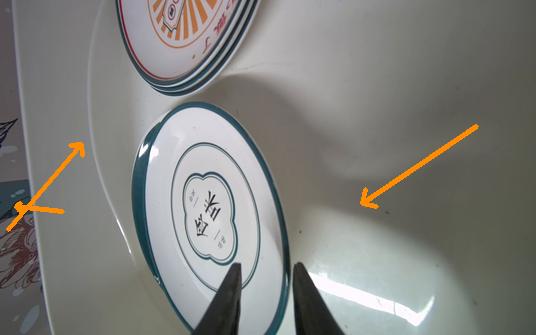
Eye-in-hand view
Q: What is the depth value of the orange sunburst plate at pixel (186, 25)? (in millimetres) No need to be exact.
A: 153 mm, roughly.
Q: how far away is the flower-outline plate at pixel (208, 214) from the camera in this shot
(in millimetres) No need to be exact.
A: It's about 159 mm away.
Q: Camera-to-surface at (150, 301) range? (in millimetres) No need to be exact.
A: It's about 220 mm away.
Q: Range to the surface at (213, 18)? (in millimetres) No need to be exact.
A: Its depth is about 135 mm.
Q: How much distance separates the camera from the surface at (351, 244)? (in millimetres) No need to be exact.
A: Roughly 116 mm from the viewpoint.
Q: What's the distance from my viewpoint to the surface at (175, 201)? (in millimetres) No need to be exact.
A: Maybe 185 mm.
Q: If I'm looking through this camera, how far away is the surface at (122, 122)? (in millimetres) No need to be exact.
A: It's roughly 209 mm from the lens.
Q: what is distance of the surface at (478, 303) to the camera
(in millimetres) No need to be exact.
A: About 89 mm.
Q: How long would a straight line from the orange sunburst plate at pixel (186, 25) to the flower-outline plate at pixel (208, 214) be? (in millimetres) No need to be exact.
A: approx 146 mm
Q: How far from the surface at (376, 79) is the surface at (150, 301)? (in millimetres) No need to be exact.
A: Approximately 299 mm.
